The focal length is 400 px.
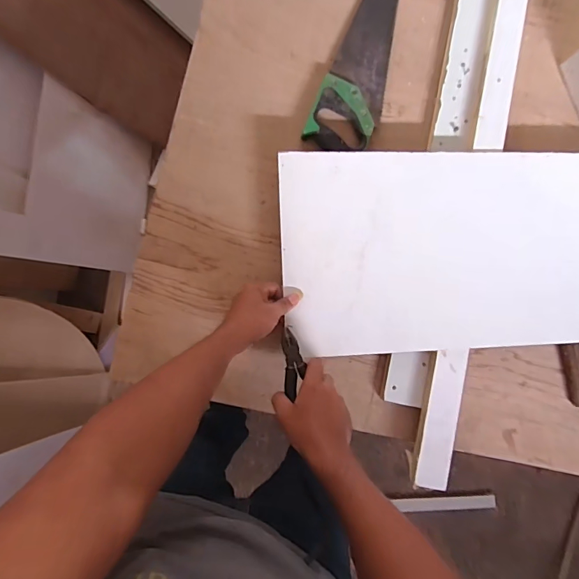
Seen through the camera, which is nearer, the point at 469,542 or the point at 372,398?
the point at 372,398

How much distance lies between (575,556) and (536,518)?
159 millimetres

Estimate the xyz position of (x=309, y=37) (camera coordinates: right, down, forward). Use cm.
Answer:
(3.4, -43.7, 66.8)

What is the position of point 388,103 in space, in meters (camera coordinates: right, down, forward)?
(0.172, -0.326, 0.687)

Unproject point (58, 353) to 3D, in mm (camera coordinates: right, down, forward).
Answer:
(-648, 176, 1110)

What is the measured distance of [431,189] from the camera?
0.67 m

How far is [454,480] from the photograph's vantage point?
56.38 inches

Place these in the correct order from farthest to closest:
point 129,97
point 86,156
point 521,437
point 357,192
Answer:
point 129,97 > point 86,156 > point 521,437 > point 357,192

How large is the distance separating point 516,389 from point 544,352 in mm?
81

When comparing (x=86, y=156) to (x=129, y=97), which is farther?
(x=129, y=97)

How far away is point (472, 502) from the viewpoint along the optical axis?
1.43 metres

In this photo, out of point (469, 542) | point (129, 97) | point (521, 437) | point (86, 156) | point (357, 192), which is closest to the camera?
point (357, 192)

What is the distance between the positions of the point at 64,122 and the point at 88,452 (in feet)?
3.14

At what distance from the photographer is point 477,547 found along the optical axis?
4.628ft

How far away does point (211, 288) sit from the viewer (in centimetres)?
65.9

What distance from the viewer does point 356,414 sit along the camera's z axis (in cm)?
68.6

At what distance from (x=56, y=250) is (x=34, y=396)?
38.3cm

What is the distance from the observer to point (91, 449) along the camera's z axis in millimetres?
336

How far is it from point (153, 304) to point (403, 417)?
0.45 m

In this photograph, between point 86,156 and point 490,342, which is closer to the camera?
point 490,342

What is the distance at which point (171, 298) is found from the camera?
0.65 m

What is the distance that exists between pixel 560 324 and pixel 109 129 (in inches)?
45.88

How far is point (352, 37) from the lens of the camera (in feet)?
2.22
